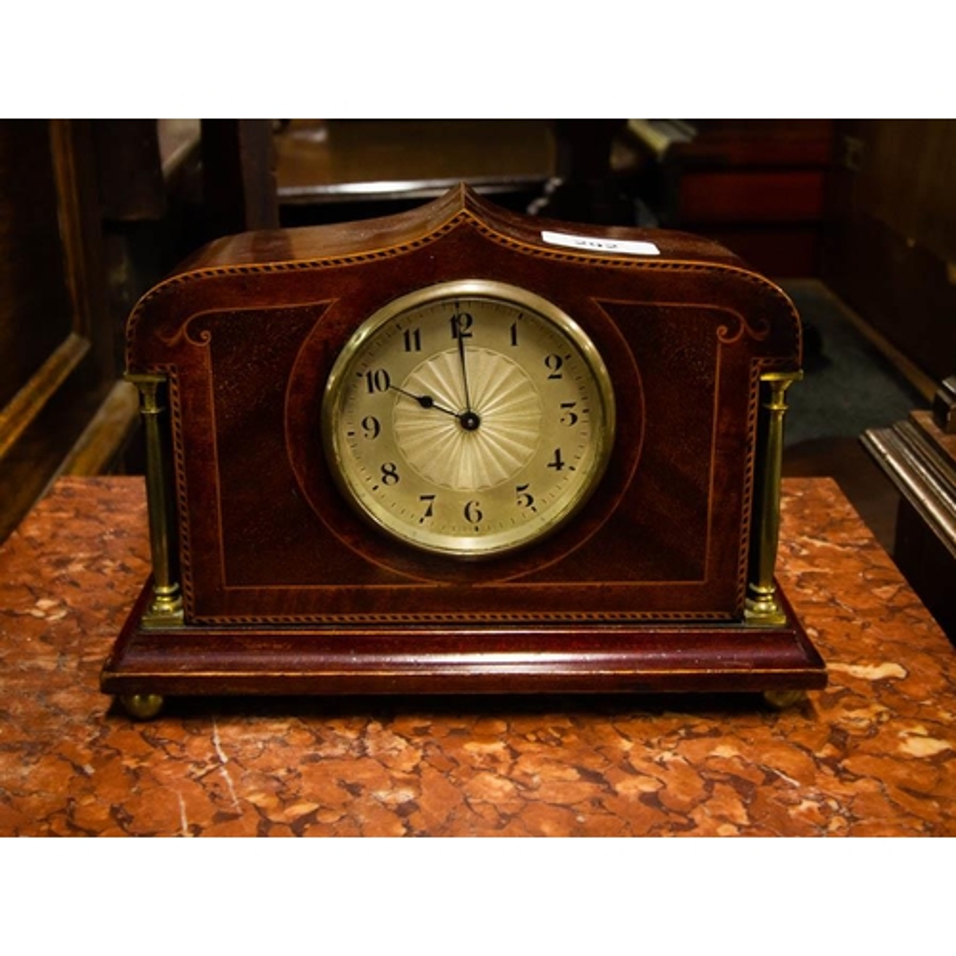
Prompt: what is distance of the gold clock dial at column 469, row 417 to the camera
Report lengths in inches. Reply in plain English.
Response: The depth of the gold clock dial at column 469, row 417 is 27.1 inches.

Prompt: Which object is bigger overall: the fluted brass column at column 767, row 503 or the clock base plinth at column 461, row 660? Reply in plain English.
Response: The larger object between the fluted brass column at column 767, row 503 and the clock base plinth at column 461, row 660 turns out to be the clock base plinth.

Prompt: Report the depth value at the fluted brass column at column 767, row 503. Report lengths in inches. Reply in plain English.
Response: The distance from the camera to the fluted brass column at column 767, row 503 comes out to 27.5 inches.

Prompt: Does the gold clock dial at column 469, row 417 measure wider than 6 inches across? Reply YES or NO.
Response: NO

Prompt: Not the length, the width: how wide is the brass bezel at column 490, row 295, in inches? Reply in plain English.
Response: The estimated width of the brass bezel at column 490, row 295 is 3.7 inches.

